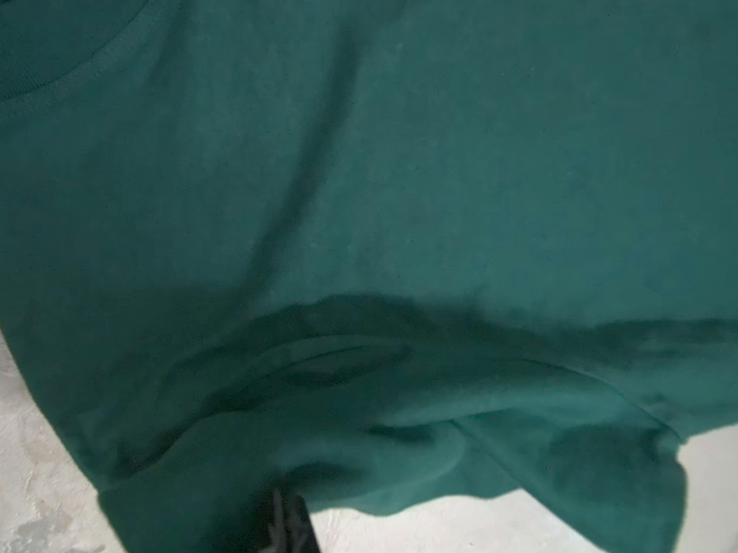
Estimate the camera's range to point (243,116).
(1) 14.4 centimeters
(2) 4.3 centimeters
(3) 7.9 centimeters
(1)
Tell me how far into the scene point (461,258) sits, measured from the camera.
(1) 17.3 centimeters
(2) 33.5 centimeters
(1)
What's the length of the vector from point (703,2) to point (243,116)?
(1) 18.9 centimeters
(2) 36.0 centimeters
(1)
